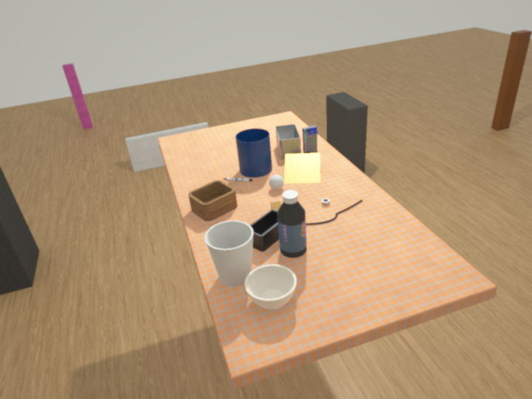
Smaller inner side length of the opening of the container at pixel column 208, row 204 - 70mm
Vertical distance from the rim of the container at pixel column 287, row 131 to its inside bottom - 62mm
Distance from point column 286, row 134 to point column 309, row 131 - 115mm
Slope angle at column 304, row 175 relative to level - 23 degrees
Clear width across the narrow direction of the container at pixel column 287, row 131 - 60mm
